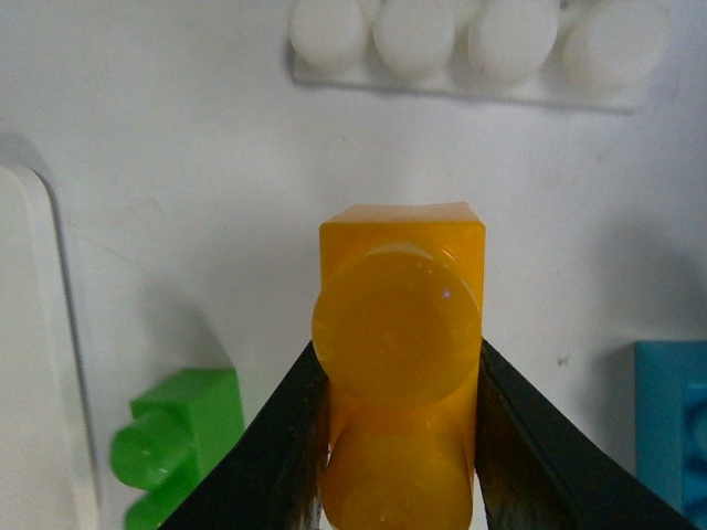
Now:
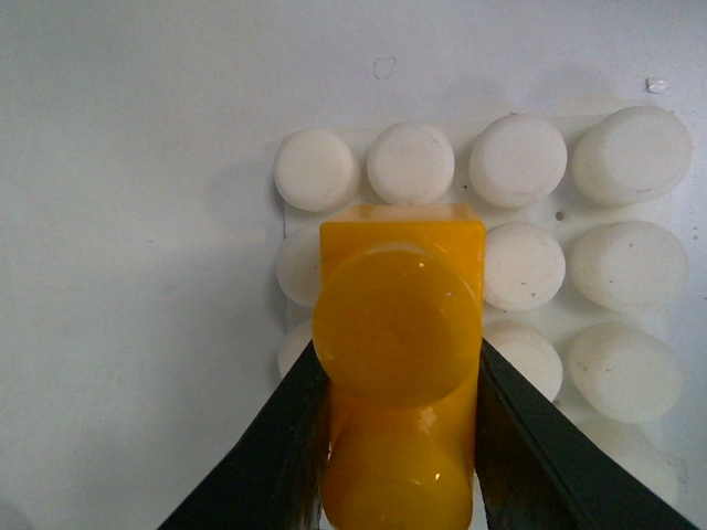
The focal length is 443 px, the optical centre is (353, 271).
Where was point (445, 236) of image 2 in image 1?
moved
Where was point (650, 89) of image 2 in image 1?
out of view
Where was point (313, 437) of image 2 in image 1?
on the gripper
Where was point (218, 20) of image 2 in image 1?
out of view
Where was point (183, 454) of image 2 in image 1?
[191, 87]
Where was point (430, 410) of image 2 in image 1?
moved
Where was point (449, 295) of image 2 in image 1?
moved
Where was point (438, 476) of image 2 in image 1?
moved
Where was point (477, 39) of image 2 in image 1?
out of view
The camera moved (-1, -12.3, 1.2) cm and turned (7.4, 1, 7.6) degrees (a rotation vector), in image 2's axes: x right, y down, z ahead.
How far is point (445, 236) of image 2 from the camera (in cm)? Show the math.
In image 1: it moved, so can't triangulate
Depth: about 8.0 cm
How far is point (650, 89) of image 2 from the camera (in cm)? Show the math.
In image 1: out of view, so can't triangulate
Depth: about 13.9 cm
